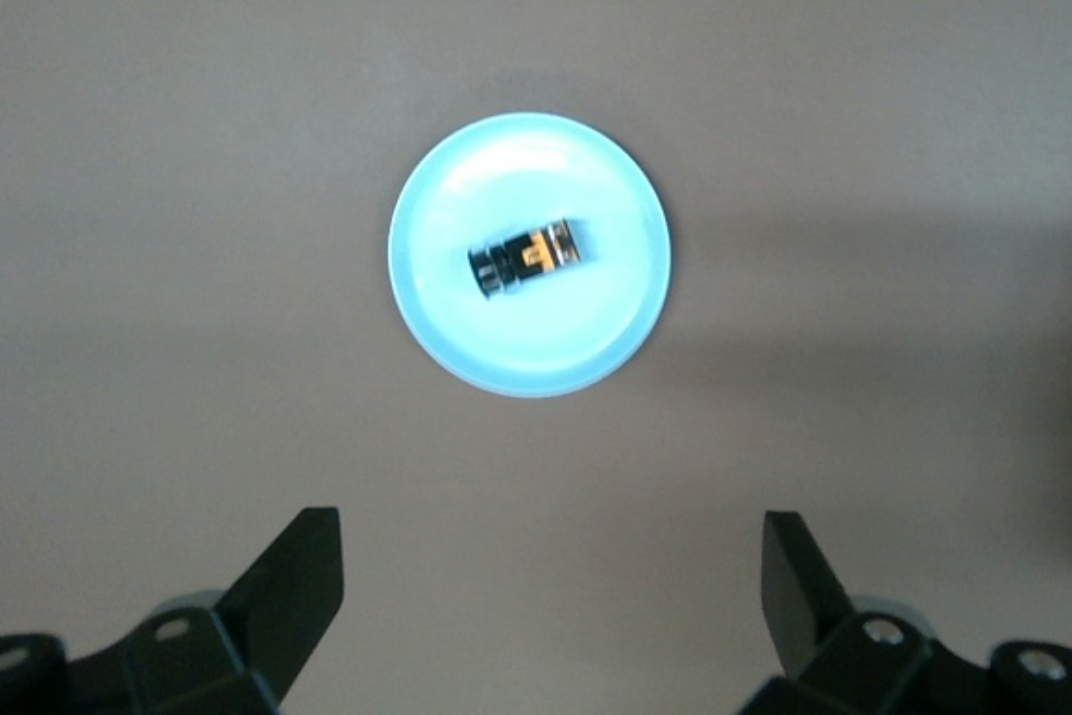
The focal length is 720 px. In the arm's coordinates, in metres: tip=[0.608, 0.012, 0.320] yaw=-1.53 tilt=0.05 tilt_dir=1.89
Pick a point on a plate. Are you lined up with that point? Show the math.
Plate: pixel (531, 339)
Going straight down, the gripper lands at: (605, 323)
Error right in the image ≈ -0.051 m
Error up in the image ≈ -0.011 m
Image right, in the arm's axes = (cos(yaw), sin(yaw)) = (cos(-1.53), sin(-1.53)) = (0.041, -0.999)
Image up, in the arm's axes = (-sin(yaw), cos(yaw)) = (0.999, 0.041)
Move = error right * image right + error up * image up = -0.051 * (0.041, -0.999) + (-0.011) * (0.999, 0.041) = (-0.013, 0.050) m
Target = tip + move = (0.608, 0.012) + (-0.013, 0.050) = (0.595, 0.062) m
Length of the move = sqrt((-0.013)^2 + 0.050^2) = 0.052 m
Lined up (within 0.02 m)? 0.052 >= 0.02, so no
